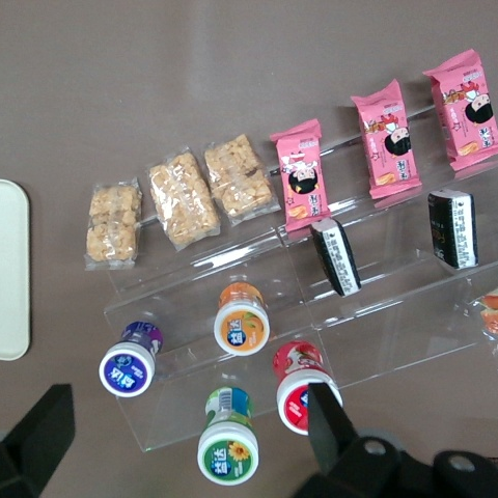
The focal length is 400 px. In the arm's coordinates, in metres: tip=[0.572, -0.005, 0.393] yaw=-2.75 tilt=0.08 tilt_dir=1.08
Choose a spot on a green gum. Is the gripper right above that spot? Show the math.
Green gum: at (227, 448)
Spot straight below the gripper: (232, 236)
Offset right in the picture ≈ 0.002 m
Offset up in the picture ≈ -0.157 m
Picture right, in the arm's axes = (cos(yaw), sin(yaw)) = (cos(-2.75), sin(-2.75)) = (-0.924, -0.382)
Picture up, in the arm's axes = (-sin(yaw), cos(yaw)) = (0.382, -0.924)
Move = offset right · picture right + offset up · picture up = 0.002 · (-0.924, -0.382) + (-0.157) · (0.382, -0.924) = (-0.062, 0.144) m
Goal = tip + move = (0.572, -0.005) + (-0.062, 0.144) = (0.510, 0.139) m
Distance to move = √((-0.062)² + 0.144²) = 0.157 m
Lined up (within 0.02 m)? 0.157 ≥ 0.02, so no
